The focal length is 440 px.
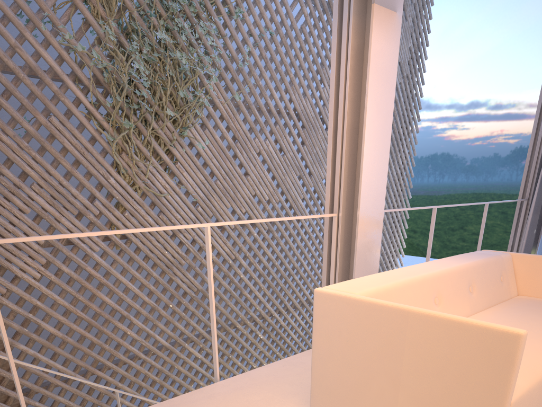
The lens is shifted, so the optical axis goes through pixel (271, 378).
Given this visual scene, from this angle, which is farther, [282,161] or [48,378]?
[282,161]

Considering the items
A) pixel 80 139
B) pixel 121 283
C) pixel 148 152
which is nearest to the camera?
pixel 80 139

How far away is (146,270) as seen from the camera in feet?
8.94

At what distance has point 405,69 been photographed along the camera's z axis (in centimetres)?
432

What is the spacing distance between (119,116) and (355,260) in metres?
1.68

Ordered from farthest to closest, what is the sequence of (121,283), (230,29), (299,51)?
(121,283)
(299,51)
(230,29)

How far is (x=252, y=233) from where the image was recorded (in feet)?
11.0

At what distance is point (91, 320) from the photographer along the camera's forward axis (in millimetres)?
2529

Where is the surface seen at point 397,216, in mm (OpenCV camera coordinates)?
(1464, -1872, 5029)

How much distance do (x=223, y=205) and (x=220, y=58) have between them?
34.5 inches

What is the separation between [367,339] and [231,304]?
8.03 feet

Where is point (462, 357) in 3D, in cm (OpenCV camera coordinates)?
(38, -4, 85)

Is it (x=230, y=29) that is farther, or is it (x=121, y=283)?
(x=121, y=283)

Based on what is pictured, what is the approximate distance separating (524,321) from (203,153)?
232 cm

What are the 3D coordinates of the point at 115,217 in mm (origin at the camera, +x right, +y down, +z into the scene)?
(-896, -932, 2513)

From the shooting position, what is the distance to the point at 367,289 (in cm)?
107

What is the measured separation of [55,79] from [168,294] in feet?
7.78

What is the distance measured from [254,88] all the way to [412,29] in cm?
240

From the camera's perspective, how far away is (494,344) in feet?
2.63

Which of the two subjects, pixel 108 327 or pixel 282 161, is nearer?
pixel 282 161

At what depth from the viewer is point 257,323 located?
3732mm

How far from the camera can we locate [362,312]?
3.28ft

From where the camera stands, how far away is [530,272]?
158cm
